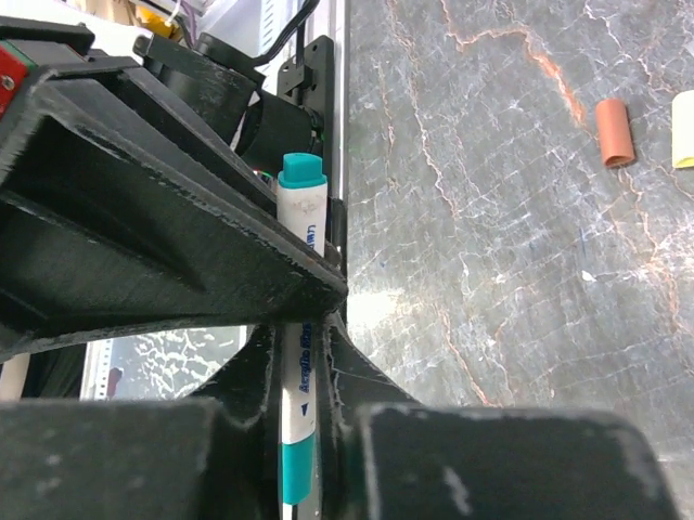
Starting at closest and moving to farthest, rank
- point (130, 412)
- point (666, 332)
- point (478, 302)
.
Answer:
point (130, 412), point (666, 332), point (478, 302)

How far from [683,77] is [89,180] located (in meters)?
0.250

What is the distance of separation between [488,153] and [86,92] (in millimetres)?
240

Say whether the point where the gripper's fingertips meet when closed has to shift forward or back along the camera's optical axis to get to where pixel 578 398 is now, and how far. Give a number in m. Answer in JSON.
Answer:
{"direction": "forward", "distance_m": 0.077}

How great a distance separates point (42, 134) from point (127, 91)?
45 mm

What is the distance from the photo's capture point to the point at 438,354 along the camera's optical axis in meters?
0.282

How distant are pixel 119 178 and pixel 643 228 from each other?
0.725 ft

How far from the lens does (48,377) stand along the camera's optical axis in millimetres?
927

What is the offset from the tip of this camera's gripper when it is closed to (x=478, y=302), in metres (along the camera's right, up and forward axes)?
(0.088, -0.007, 0.121)

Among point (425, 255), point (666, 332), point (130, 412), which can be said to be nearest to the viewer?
point (130, 412)

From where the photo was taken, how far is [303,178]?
0.379 ft

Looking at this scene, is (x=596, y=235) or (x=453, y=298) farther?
(x=453, y=298)

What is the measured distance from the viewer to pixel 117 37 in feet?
0.918

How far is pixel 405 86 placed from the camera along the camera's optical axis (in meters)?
0.342

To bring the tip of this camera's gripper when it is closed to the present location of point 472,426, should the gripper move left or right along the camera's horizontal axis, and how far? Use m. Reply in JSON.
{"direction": "right", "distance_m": 0.023}

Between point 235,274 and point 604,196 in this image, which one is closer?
point 235,274

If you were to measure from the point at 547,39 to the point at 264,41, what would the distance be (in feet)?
1.054

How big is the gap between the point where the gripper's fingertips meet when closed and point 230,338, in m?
0.308

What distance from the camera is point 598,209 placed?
0.773 feet

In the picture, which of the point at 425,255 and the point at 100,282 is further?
the point at 425,255

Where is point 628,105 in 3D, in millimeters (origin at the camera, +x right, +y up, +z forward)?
(134, 74, 235)

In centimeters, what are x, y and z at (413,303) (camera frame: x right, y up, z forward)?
(4.1, -2.8, 30.1)

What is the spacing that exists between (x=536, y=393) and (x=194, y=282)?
19.5cm

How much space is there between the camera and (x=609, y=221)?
23.1 centimetres

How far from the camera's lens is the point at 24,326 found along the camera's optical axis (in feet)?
0.327

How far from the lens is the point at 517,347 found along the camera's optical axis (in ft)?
0.820

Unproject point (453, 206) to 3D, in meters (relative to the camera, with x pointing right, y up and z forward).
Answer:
(0.065, 0.033, 0.293)
